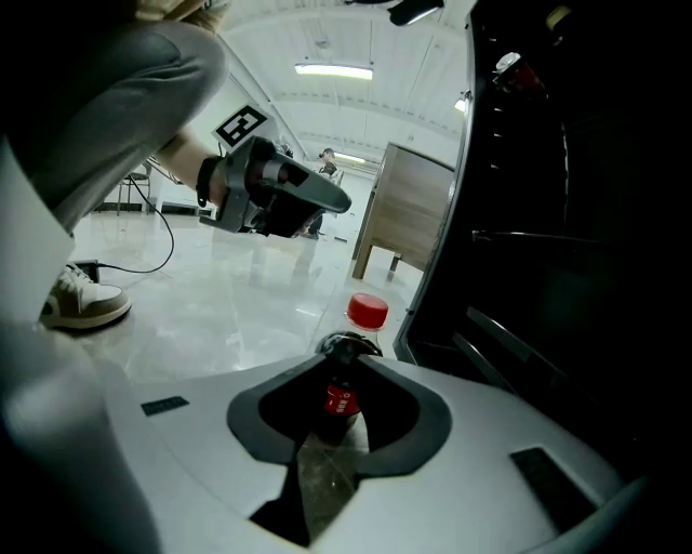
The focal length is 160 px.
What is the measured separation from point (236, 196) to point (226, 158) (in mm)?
45

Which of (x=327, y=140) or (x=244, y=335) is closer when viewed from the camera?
(x=244, y=335)

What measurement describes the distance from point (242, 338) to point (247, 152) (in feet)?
0.88

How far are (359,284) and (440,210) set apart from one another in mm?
604

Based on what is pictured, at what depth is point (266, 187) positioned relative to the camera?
0.568 feet

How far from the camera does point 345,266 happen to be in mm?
1173

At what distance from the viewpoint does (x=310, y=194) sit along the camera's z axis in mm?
167

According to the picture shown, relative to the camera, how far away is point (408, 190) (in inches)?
30.41

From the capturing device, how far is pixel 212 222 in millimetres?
160

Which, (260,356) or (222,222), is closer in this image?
(222,222)

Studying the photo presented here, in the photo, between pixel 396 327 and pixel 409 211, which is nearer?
pixel 396 327

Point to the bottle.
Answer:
(368,313)

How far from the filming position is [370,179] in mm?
5695

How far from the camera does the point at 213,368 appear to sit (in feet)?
0.53

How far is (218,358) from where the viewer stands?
181mm

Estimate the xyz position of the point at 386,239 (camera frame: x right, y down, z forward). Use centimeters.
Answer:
(22.2, -18.1, 84.4)

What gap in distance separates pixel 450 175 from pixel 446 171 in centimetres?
3.5

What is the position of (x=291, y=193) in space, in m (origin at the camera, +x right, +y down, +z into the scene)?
(-0.059, -0.088, 0.163)
